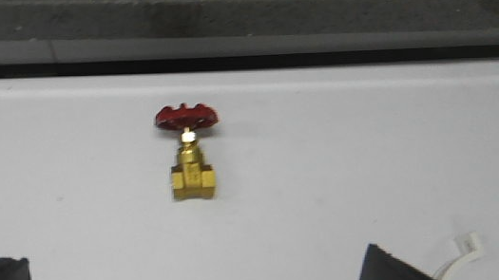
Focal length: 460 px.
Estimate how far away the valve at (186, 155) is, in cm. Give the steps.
True size ≈ 7.4 cm
Endpoints: (186, 105), (186, 198)
Size in pixels = 198 - 105 = 93 px
Depth = focal length × true size / size in pixels = 460 × 7.4 / 93 = 36.6 cm
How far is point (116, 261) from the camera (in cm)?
35.6
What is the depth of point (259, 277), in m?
0.36
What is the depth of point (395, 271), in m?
0.09
